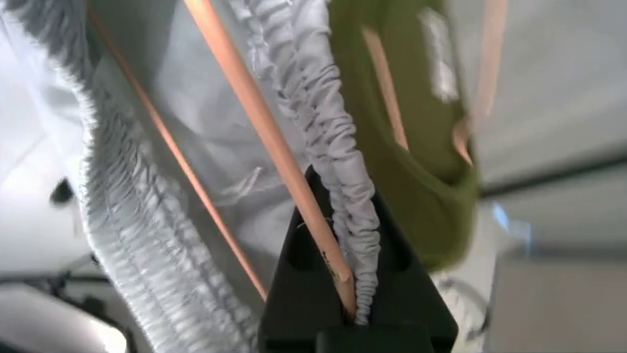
Q: What's the z-distance of the spot at 413,87 from the camera?
A: approx. 273 mm
Q: Along the optical axis, what's the offset from the spot at 546,54 to the spot at 520,146?
A: approx. 268 mm
Q: What's the distance to the spot at 589,55 from the camera position?
A: approx. 795 mm
Q: Check whether the distance from the camera to the spot at 490,252 is below 3400 mm. Reply YES or NO.
A: YES
